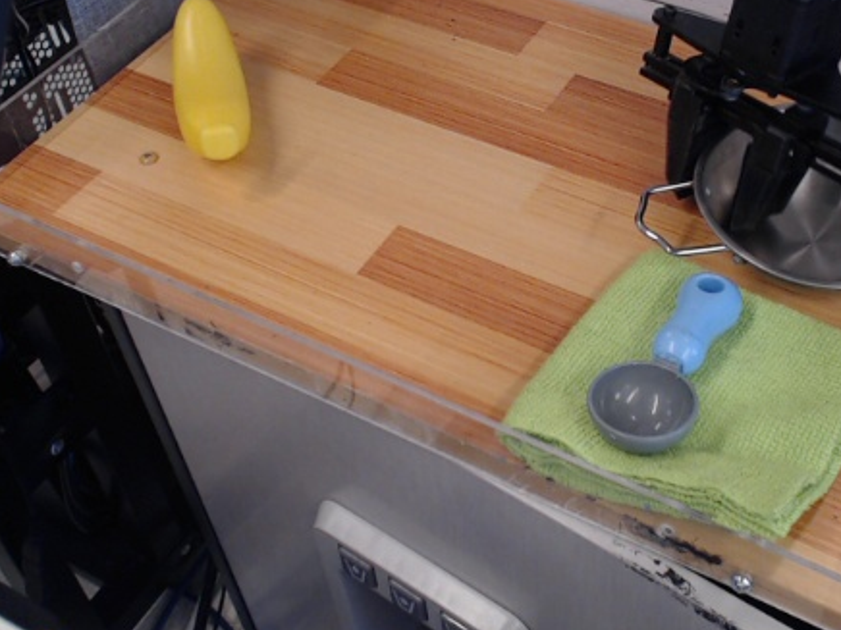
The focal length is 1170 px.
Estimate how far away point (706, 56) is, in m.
0.459
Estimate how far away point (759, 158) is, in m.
0.439
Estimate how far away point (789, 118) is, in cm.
43.4
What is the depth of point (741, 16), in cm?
42.6
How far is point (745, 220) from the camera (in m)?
0.456
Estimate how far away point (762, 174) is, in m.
0.440
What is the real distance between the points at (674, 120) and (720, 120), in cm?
2.3
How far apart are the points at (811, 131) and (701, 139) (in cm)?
5.0
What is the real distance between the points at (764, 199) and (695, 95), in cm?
4.8
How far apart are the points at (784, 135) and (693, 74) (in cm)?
4.6
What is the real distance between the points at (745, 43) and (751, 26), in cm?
0.7
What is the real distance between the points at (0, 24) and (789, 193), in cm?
35.6
